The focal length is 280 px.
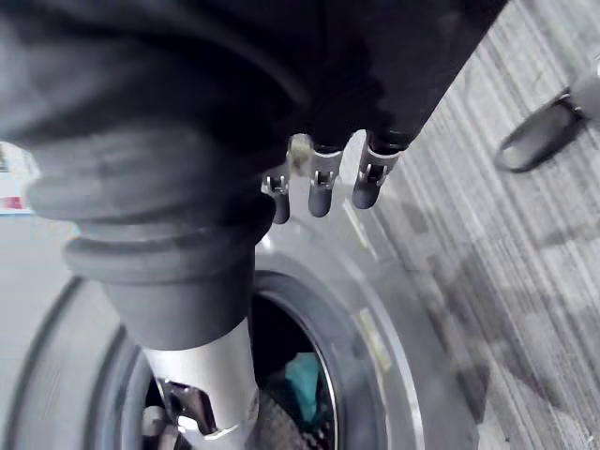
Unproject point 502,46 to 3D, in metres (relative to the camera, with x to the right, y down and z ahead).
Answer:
(0.356, -0.321, 0.467)

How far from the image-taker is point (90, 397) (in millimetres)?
180

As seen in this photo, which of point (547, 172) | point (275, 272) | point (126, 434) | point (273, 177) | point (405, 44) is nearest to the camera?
point (405, 44)

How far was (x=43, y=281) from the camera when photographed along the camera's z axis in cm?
18.3

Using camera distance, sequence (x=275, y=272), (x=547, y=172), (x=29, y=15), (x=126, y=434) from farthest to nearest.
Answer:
(x=547, y=172) → (x=275, y=272) → (x=126, y=434) → (x=29, y=15)

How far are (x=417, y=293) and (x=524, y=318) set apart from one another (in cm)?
18.1

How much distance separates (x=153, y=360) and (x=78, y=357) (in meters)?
0.172

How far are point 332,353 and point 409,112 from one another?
0.375 metres

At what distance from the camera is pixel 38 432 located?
0.510ft

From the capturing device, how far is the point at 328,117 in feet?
0.275

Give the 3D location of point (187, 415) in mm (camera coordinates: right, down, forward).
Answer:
(-24, 41, 65)

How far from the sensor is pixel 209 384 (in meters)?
0.064

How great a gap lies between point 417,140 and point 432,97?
1.785 ft

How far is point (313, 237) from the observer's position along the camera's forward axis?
1.377ft

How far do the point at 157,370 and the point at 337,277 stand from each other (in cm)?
36.6

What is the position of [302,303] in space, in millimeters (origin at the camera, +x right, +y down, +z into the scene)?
(15, 94, 397)

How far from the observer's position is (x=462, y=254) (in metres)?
0.546

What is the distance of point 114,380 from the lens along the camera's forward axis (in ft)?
0.649

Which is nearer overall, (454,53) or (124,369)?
(454,53)

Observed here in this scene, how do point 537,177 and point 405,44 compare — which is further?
point 537,177

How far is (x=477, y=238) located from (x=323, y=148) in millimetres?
512

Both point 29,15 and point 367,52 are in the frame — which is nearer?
point 29,15

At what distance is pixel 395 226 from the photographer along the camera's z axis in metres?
0.608
